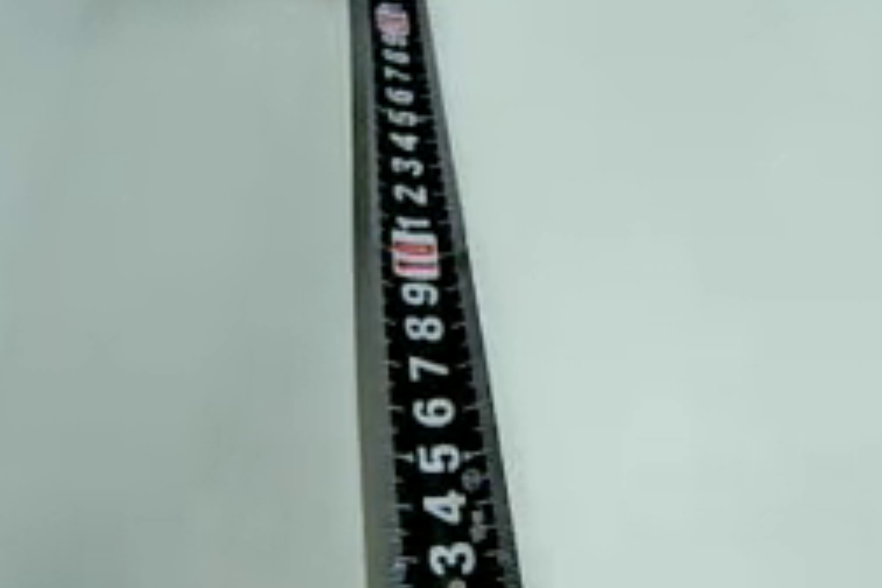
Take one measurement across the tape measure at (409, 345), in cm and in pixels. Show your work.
Actual span: about 2.5 cm
Edge pixels: (363, 353), (477, 335)
Apparent span = sqrt((477 - 363)^2 + (353 - 335)^2) = 115 px
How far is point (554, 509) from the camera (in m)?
0.143
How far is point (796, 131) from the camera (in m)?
0.205
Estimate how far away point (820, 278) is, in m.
0.174
